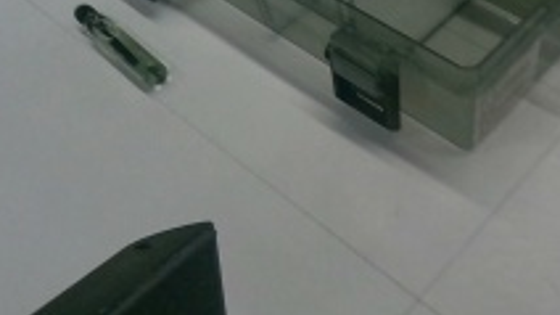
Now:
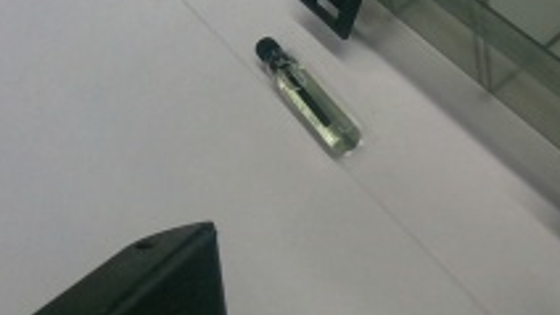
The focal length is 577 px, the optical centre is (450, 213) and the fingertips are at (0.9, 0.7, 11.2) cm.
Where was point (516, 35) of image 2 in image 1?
out of view
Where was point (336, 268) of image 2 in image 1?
[147, 171]
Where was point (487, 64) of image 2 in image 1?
[266, 7]
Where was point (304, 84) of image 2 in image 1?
[116, 36]
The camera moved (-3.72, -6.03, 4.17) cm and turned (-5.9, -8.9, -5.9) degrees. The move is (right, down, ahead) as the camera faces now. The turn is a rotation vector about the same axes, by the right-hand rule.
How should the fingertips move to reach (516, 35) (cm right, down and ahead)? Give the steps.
Same point in image 1: out of view, so can't triangulate
Depth by eye: about 14.1 cm
Right of the camera = (x - centre x) * depth / focal length = (516 - 450) * 14.1 / 577 = 1.6 cm
Down from the camera = (y - centre y) * depth / focal length = (35 - 213) * 14.1 / 577 = -4.3 cm
Offset = (right, down, depth) - fingertips = (1.6, -4.3, 14.1) - (0.9, 0.7, 11.2) = (0.7, -5.0, 2.9) cm
Between the fingers? no
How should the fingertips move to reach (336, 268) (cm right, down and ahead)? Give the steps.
Same point in image 1: (147, 171)
Lens distortion: small
Corrected for the turn = (147, 171) rotated by (5.9, 8.9, 5.9) degrees = (258, 90)
Shift in y = 90 - 268 = -178 px
Pixels from centre = 90 - 213 = -123 px
Depth = (focal length * move down - pixels from centre * move ahead) / shift = (577 * (-6.03) - (-123) * 4.17) / (-178) = (-3479.31 - (-512.91)) / (-178) = -2966.4 / (-178) = 16.7 cm
Right of the camera = (x - centre x) * depth / focal length = (336 - 450) * 16.7 / 577 = -3.3 cm
Down from the camera = (y - centre y) * depth / focal length = (268 - 213) * 16.7 / 577 = 1.6 cm
Offset = (right, down, depth) - fingertips = (-3.3, 1.6, 16.7) - (0.9, 0.7, 11.2) = (-4.2, 0.9, 5.5) cm
Between the fingers? no
